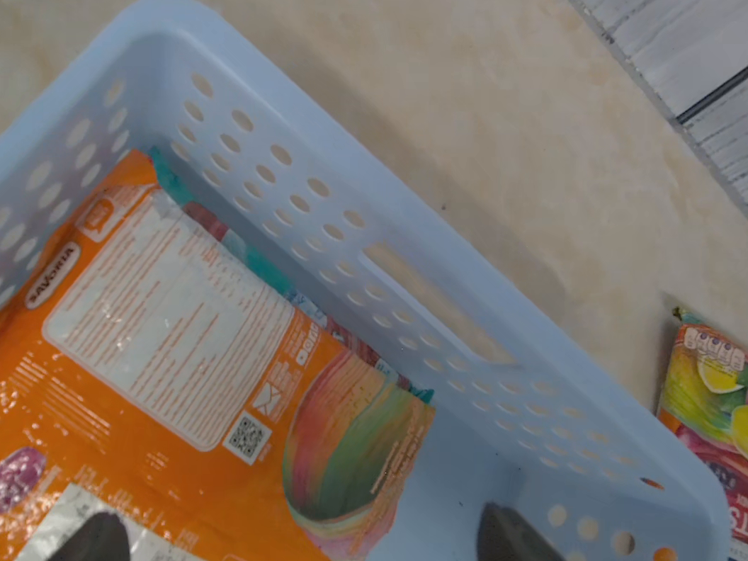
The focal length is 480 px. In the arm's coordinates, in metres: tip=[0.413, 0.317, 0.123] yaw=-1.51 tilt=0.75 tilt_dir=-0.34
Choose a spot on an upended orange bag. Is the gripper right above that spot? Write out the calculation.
Upended orange bag: pixel (152, 394)
Going straight down, the gripper lands at: (241, 459)
Offset right in the picture ≈ -0.029 m
Offset up in the picture ≈ 0.019 m
Picture right, in the arm's axes = (cos(yaw), sin(yaw)) = (cos(-1.51), sin(-1.51)) = (0.061, -0.998)
Picture up, in the arm's axes = (-sin(yaw), cos(yaw)) = (0.998, 0.061)
Move = offset right · picture right + offset up · picture up = -0.029 · (0.061, -0.998) + 0.019 · (0.998, 0.061) = (0.017, 0.030) m
Goal = tip + move = (0.413, 0.317) + (0.017, 0.030) = (0.430, 0.347) m
Distance to move = √(0.017² + 0.030²) = 0.034 m
Lined up (within 0.02 m)? 0.034 ≥ 0.02, so no
